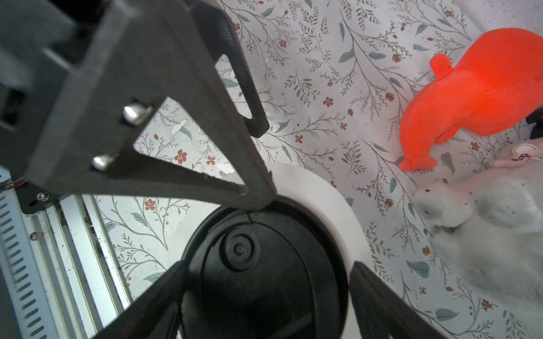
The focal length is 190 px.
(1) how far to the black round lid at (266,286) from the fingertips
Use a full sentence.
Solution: The distance separating the black round lid at (266,286) from the fingertips is 0.8 centimeters.
